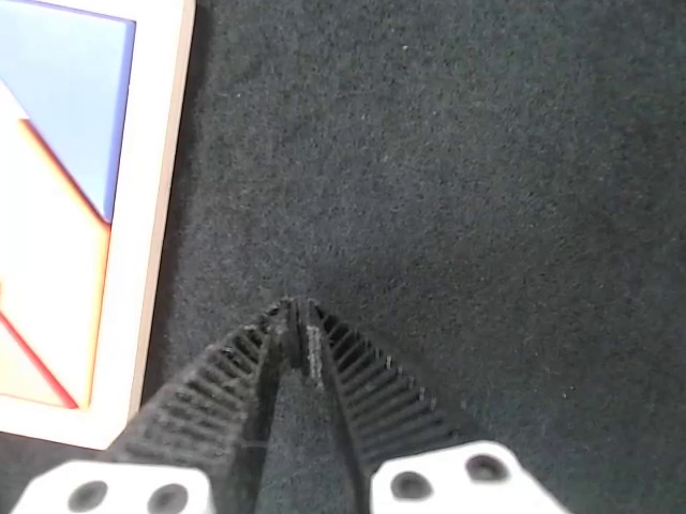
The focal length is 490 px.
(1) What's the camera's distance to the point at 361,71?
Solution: 12 centimeters.
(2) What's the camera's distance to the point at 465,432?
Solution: 9 centimeters.
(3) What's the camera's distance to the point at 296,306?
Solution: 13 centimeters.
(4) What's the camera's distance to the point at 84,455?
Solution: 14 centimeters.
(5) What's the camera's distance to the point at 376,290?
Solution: 13 centimeters.
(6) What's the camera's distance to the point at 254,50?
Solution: 12 centimeters.
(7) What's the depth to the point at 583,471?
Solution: 14 centimeters.
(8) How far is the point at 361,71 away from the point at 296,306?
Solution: 6 centimeters.
